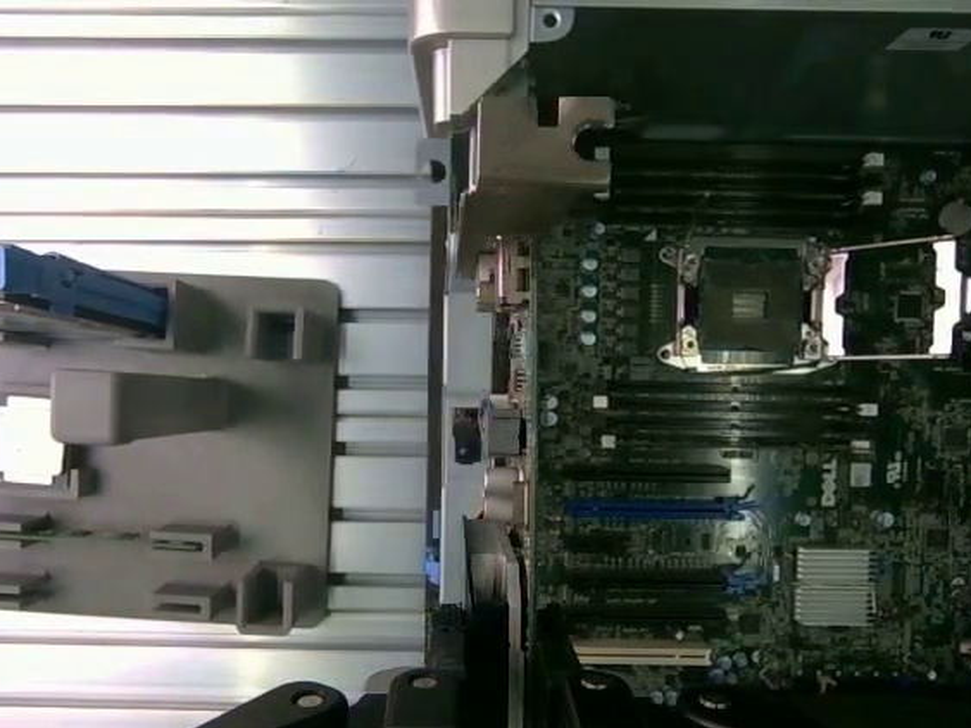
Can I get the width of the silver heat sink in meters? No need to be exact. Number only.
0.04
